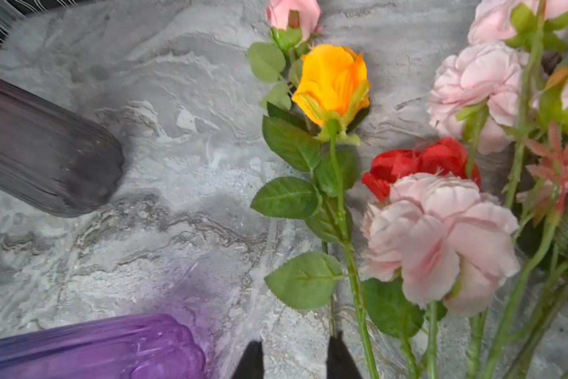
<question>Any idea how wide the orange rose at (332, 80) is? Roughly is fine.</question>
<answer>I'd estimate 2 inches.</answer>
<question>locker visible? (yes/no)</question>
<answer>no</answer>
